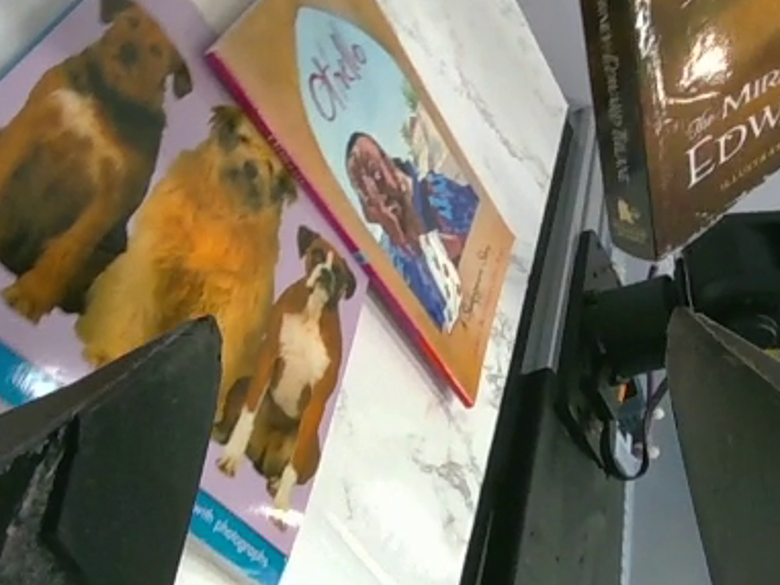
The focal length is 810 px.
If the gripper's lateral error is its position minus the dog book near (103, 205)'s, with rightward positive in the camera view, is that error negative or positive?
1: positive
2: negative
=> 1
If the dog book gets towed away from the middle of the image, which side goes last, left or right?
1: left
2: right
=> 2
